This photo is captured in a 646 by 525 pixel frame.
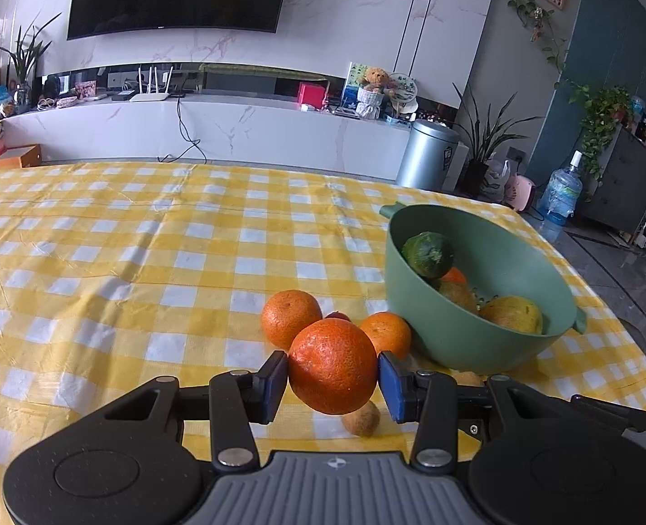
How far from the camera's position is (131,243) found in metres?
0.32

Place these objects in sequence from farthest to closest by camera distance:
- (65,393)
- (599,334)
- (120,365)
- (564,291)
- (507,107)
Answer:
(507,107) > (599,334) > (564,291) > (120,365) > (65,393)

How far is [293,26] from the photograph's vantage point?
1.48 meters

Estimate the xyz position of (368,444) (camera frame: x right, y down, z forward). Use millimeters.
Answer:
(30, 120, 200)

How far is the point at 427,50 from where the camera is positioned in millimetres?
1631

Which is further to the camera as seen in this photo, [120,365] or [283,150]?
[283,150]

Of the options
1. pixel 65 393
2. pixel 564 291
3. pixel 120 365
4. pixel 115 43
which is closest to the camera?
pixel 65 393

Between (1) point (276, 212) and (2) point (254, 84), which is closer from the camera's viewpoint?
(1) point (276, 212)

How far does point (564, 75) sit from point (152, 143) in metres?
2.69

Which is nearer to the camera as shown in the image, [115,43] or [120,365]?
[120,365]

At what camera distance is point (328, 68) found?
1.65 m

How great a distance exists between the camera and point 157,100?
1.38 m

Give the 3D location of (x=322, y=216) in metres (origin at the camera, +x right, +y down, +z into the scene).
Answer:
(-0.001, -0.060, 0.443)

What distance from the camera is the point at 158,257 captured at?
31.4cm

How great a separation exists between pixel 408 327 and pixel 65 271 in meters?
0.33

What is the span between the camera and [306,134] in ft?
5.35

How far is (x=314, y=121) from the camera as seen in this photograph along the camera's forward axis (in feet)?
5.24

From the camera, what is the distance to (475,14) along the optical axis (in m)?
1.48

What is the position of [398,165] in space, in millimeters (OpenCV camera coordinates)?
(415, -538, 1790)

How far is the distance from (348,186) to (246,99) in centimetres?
133.7

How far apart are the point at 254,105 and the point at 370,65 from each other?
0.71 m

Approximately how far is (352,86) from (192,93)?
2.865 feet

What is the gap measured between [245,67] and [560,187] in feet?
7.27
